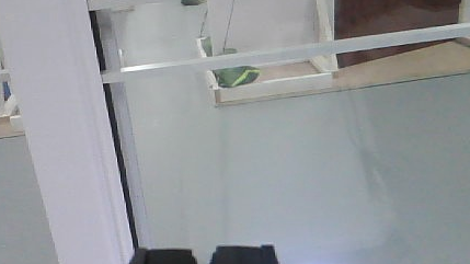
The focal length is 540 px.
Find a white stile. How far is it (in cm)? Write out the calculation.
Position in the image: (46, 106)
Endpoints: (22, 117), (104, 96)
Apparent size = sqrt((104 - 22)^2 + (117 - 96)^2) = 85 px
Real size ≈ 7.9 cm
Depth = focal length * real size / apparent size = 540 * 7.9 / 85 = 50.2 cm
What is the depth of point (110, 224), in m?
0.559
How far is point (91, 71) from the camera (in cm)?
48.9
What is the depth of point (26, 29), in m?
0.467
